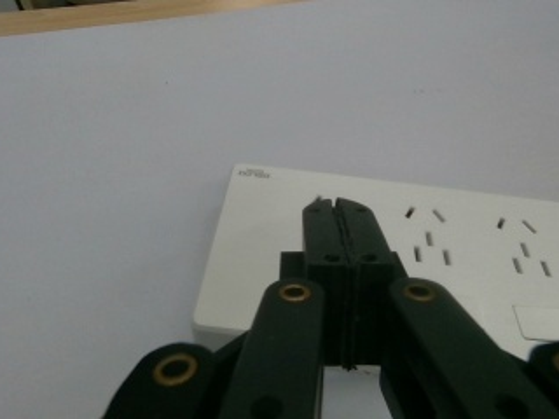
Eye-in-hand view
I'd like the distance from the camera to the point at x=486, y=261. Roughly is fine.
159 millimeters

I'd like the distance from the camera to the white power strip at pixel x=439, y=262. Roughly is fine.
156 millimeters

I'd like the distance from the camera to the point at x=556, y=287. Roughly is fine.
152 millimeters

I'd like the distance from the camera to the point at x=308, y=144. Roughly is fine.
237 millimeters

I'd like the distance from the camera to the point at x=84, y=283. Roughly is fine.
166 millimeters

I'd like the distance from the camera to the point at x=252, y=27. Roughly is fine.
337 millimeters

